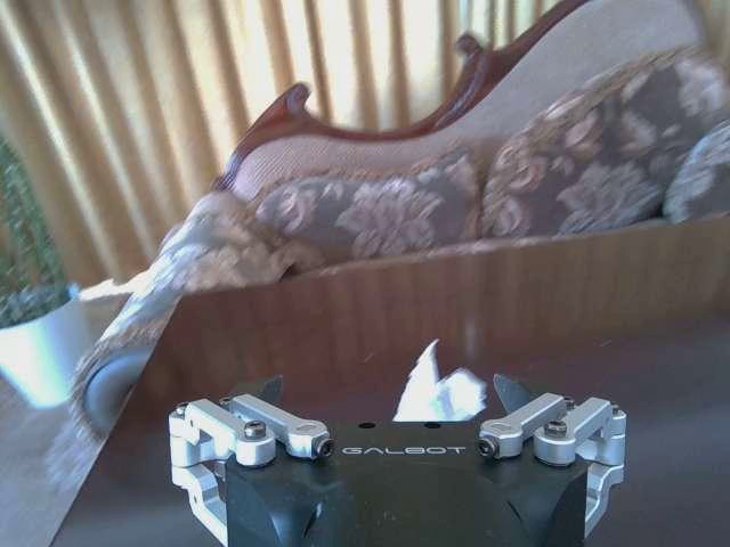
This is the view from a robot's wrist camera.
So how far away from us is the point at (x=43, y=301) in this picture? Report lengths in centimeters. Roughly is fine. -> 152 centimeters
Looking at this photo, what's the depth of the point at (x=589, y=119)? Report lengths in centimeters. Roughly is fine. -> 129 centimeters
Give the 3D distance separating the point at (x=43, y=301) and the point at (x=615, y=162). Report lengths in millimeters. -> 1884 millimeters
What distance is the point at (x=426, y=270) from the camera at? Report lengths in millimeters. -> 409 millimeters
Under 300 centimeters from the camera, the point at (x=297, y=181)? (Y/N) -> Y
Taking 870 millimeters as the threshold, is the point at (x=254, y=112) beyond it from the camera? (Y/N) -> Y
